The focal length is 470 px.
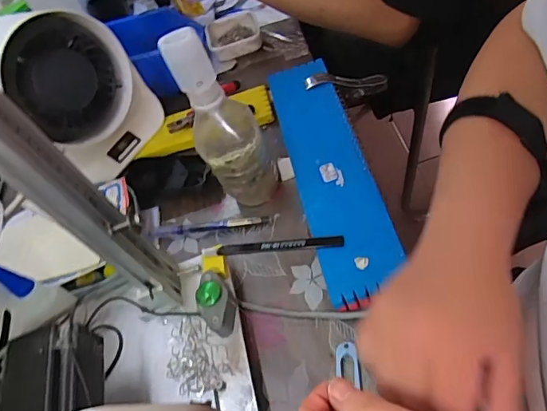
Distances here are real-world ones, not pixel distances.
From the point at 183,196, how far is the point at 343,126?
0.211 metres

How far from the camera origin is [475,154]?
325 mm

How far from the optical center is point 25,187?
1.068ft

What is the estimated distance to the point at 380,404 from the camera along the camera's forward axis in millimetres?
246

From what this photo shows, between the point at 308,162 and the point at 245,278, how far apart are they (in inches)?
5.77

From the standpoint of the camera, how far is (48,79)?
55.3 centimetres

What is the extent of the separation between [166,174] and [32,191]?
0.897 ft

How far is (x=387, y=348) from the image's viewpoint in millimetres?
280

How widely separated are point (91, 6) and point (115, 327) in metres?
0.512

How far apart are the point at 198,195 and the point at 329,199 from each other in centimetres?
17.0

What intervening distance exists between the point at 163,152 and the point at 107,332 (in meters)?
0.244

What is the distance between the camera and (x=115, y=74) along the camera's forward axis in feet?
1.996

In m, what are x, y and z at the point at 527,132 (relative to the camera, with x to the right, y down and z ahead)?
(0.195, -0.055, 0.333)

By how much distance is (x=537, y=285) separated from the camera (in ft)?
1.070

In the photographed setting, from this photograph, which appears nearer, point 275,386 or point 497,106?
point 497,106

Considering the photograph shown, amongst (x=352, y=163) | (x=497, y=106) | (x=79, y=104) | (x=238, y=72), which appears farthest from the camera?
(x=238, y=72)

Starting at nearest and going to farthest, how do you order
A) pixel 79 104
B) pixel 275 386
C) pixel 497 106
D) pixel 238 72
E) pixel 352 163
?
pixel 497 106 < pixel 275 386 < pixel 352 163 < pixel 79 104 < pixel 238 72

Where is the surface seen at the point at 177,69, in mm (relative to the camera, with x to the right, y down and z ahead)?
(-80, -117, 405)

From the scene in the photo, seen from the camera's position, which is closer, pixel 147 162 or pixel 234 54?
pixel 147 162

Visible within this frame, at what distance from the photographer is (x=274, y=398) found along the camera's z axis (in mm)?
423

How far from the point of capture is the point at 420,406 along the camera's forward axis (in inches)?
10.30

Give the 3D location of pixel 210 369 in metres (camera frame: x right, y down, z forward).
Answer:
(-0.053, 0.145, 0.433)

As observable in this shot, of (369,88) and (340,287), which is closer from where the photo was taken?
(340,287)
